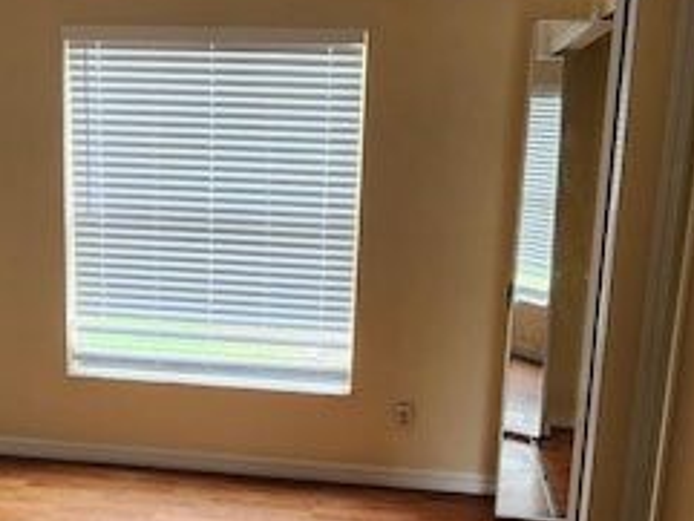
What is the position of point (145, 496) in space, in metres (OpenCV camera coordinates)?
(-0.83, 0.97, 3.00)

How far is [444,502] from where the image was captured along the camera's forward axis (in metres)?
3.10

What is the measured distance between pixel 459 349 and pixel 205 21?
1660mm

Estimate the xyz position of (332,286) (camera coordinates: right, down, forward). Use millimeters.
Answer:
(-66, 113, 3131)

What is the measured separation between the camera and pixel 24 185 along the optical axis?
3113 mm

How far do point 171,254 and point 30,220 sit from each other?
24.1 inches

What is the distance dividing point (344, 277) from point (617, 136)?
172 cm

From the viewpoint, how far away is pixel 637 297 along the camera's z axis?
1596mm

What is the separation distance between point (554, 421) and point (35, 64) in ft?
8.12

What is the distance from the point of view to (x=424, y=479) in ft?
10.5

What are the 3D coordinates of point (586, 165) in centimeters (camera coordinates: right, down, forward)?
(82, -32, 265)

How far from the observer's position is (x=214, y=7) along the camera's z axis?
296 cm

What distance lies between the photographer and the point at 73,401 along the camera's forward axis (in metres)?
3.28

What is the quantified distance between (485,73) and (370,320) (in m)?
1.07

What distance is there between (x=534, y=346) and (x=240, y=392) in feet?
4.10

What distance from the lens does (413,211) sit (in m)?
3.01

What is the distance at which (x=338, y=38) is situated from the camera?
2.94 metres

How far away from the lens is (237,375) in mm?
3240
